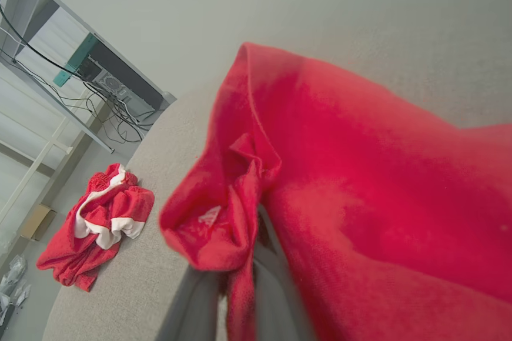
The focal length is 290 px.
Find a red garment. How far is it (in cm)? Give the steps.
Location: (110, 211)
Opposite edges: (63, 284), (134, 176)
Size in the image = √((134 - 63)² + (284 - 176)²) = 129 px
Physical size ≈ 14.8 cm
Depth = focal length × physical size / size in the image = 290 × 14.8 / 129 = 33.3 cm
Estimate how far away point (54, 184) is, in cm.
231.1
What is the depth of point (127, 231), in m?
0.303
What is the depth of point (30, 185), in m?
2.225
